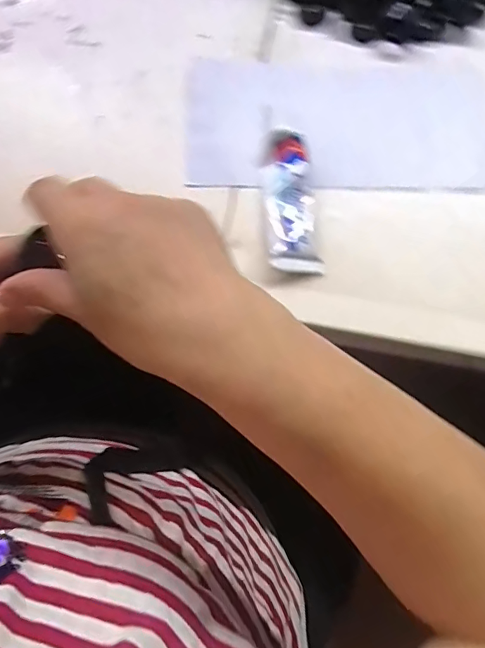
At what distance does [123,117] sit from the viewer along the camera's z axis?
1.268 ft

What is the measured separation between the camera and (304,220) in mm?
347

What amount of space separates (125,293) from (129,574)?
0.142 metres

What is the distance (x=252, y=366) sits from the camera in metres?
0.191

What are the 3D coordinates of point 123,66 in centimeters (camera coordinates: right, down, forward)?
(-9.7, -20.9, 39.9)

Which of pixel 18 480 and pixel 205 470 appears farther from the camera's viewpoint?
pixel 205 470

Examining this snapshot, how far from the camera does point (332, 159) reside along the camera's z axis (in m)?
0.361

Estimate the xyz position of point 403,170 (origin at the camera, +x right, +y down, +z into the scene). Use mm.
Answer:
(121, -115, 369)

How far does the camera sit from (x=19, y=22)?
1.359 ft

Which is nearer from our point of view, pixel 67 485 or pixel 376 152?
pixel 67 485

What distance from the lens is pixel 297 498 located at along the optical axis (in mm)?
453

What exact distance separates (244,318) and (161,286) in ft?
0.119

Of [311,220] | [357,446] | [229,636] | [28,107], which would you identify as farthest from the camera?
[28,107]

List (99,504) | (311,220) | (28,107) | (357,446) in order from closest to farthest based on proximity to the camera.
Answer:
(357,446)
(99,504)
(311,220)
(28,107)

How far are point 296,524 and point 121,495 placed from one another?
193 millimetres

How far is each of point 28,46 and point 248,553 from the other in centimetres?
44.8

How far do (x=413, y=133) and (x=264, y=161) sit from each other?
120 mm

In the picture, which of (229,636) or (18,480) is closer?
(229,636)

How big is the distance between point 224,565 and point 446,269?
25.8 centimetres

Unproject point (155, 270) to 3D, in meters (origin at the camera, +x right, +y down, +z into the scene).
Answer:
(-0.036, -0.022, 0.201)

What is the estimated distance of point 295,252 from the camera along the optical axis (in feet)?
1.115

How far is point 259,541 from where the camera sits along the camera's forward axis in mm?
411

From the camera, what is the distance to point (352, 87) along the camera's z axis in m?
0.379
